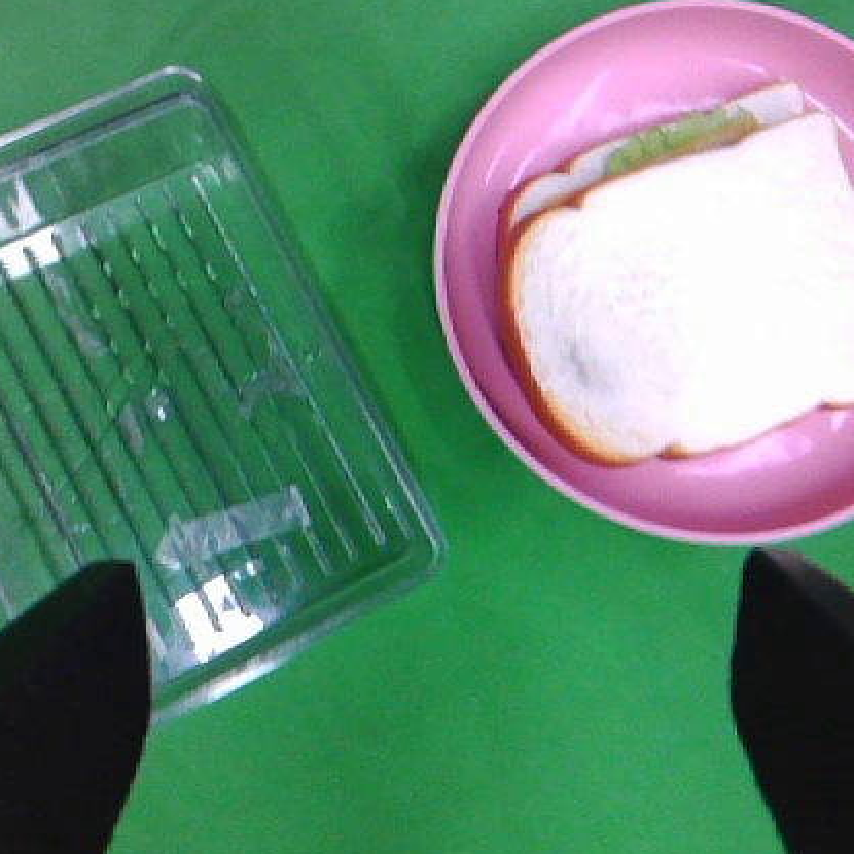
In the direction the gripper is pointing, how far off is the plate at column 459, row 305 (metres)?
0.255 metres more.
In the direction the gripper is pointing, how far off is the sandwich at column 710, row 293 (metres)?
0.238 metres more.
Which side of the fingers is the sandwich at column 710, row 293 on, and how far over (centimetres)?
It comes to 9.9 centimetres right.
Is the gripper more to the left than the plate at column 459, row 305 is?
Yes
